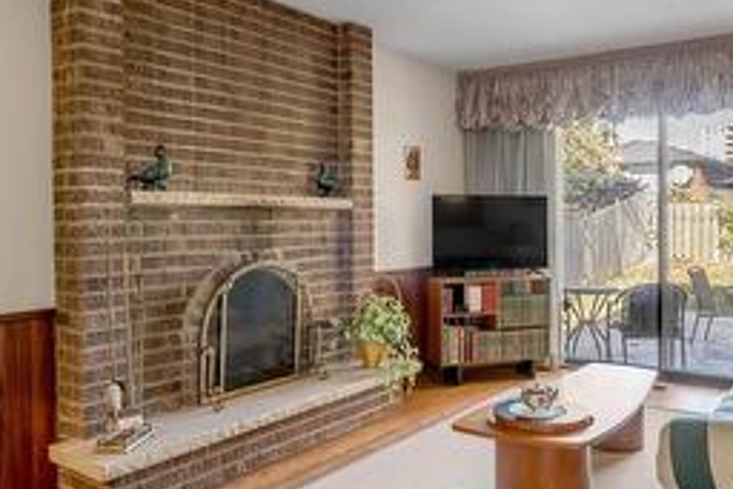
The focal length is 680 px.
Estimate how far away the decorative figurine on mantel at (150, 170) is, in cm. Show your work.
Opposite edges: (158, 144), (158, 191)
Actual size ~ 22.6 cm
Size in the image = 191 - 144 = 47 px
Depth = focal length * actual size / size in the image = 680 * 22.6 / 47 = 327.0 cm
